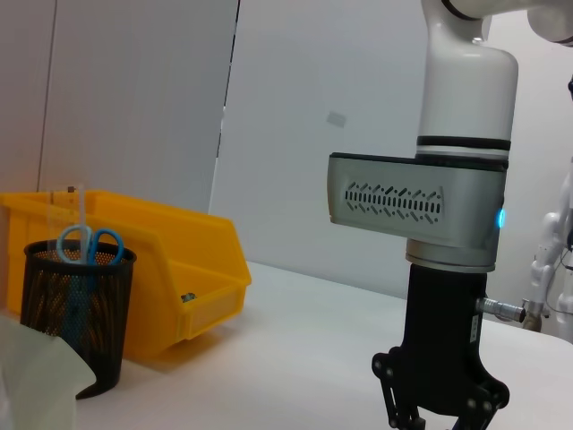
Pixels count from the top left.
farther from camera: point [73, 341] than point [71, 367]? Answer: Yes
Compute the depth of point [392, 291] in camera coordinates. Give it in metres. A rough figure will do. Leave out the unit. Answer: 0.88
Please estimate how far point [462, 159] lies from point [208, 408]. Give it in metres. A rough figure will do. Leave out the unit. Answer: 0.27
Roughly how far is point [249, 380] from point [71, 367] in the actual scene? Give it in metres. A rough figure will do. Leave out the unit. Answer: 0.18
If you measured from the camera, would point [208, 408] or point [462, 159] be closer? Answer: point [462, 159]
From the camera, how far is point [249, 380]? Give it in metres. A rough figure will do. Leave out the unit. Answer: 0.49
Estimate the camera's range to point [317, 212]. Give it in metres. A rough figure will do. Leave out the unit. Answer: 0.90
